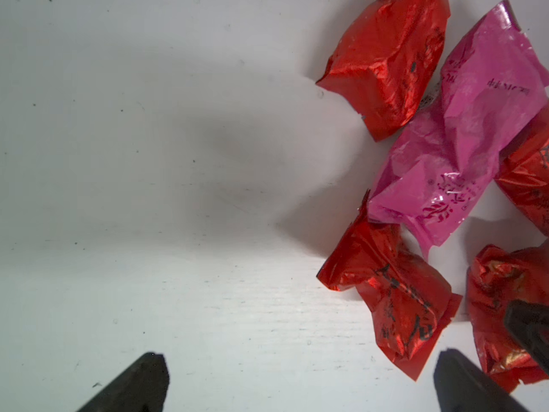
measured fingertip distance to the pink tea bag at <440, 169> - 10.4cm
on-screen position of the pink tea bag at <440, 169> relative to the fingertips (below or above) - above
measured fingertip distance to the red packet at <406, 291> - 6.2cm
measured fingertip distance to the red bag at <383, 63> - 12.8cm
